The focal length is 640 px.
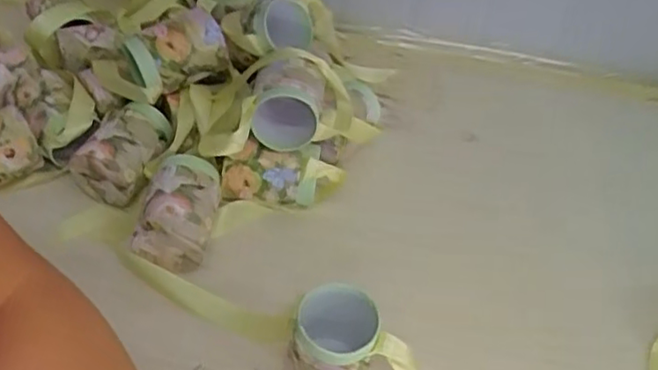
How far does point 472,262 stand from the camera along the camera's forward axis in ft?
2.20

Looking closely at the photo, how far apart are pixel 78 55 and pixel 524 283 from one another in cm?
55.4

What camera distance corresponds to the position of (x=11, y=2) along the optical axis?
84.8 centimetres

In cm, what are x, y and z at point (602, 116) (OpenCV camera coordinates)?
(35.5, -8.9, 85.5)

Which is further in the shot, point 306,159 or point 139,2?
point 139,2

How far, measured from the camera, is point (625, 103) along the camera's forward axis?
88.0cm

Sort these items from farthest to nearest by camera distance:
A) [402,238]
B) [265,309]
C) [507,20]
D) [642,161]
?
[507,20] > [642,161] > [402,238] > [265,309]

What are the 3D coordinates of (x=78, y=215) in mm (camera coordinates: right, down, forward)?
(-269, 33, 669)

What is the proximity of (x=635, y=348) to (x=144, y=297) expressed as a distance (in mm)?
469

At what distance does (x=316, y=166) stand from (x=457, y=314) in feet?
0.66

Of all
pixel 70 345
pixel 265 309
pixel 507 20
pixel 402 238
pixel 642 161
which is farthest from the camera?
pixel 507 20

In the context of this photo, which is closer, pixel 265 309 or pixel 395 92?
pixel 265 309

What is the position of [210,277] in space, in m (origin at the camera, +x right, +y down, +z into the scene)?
(-0.118, 0.091, 0.621)

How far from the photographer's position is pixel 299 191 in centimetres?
65.7

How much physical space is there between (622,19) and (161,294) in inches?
35.44

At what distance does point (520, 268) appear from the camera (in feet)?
2.20

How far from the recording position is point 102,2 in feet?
2.79

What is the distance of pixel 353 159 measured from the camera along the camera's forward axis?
0.74 metres

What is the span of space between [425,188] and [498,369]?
0.22 meters

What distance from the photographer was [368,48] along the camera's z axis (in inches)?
36.22

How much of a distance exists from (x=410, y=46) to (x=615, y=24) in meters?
0.41

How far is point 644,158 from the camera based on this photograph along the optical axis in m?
0.81

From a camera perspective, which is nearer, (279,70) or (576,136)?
(279,70)
